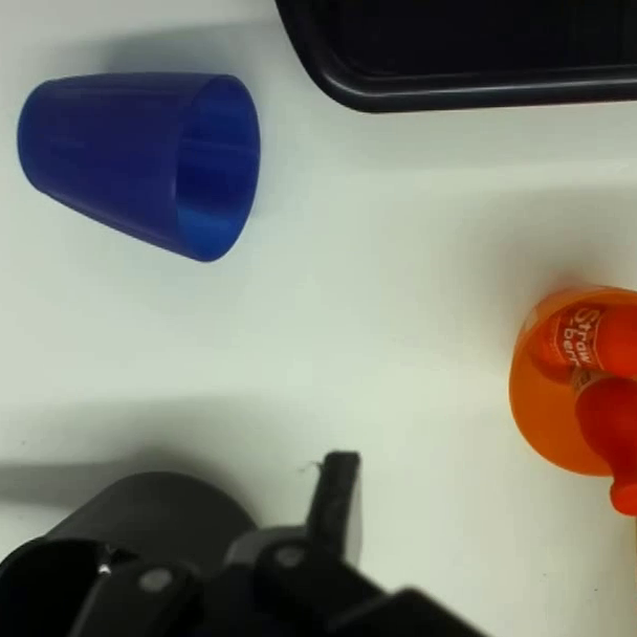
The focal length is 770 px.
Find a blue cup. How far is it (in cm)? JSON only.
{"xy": [135, 139], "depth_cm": 29.4}
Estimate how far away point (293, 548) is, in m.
0.117
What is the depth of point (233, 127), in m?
0.336
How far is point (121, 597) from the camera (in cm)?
10.4
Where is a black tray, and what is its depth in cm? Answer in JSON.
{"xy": [396, 53], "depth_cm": 33.7}
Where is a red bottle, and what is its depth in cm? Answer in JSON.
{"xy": [615, 404], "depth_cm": 30.3}
